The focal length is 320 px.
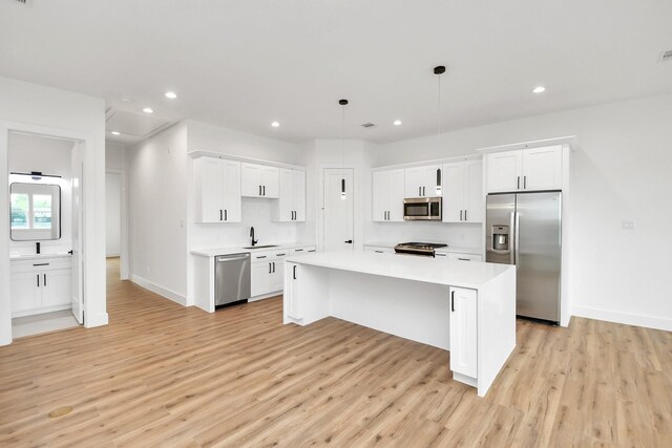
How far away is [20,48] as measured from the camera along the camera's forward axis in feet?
9.53

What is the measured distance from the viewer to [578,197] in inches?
179

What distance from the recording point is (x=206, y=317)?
453cm

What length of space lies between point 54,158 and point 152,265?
2.28 m

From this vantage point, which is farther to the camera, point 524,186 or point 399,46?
point 524,186

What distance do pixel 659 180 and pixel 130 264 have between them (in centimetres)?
908

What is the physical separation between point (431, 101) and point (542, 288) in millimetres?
2854

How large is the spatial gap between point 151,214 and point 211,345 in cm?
360

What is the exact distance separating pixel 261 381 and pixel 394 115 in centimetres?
394

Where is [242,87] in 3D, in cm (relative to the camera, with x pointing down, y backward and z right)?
(-161, -380, -111)

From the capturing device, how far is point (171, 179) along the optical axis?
17.9 ft

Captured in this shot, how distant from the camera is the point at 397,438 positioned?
208 centimetres

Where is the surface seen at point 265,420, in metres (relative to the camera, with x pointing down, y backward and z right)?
(1.37, -2.26, -0.50)

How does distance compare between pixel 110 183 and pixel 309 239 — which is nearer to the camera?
pixel 309 239

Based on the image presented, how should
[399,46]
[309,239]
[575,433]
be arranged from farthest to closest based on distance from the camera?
[309,239]
[399,46]
[575,433]

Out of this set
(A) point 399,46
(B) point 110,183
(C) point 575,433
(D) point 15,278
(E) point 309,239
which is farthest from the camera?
(B) point 110,183

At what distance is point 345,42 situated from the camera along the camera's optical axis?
2.81 m

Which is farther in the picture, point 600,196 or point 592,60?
point 600,196

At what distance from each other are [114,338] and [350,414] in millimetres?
3027

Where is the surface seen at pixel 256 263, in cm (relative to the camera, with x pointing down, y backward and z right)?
(66, -531, -130)

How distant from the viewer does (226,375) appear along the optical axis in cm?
289

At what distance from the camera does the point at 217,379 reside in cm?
282

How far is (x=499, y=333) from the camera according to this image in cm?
294
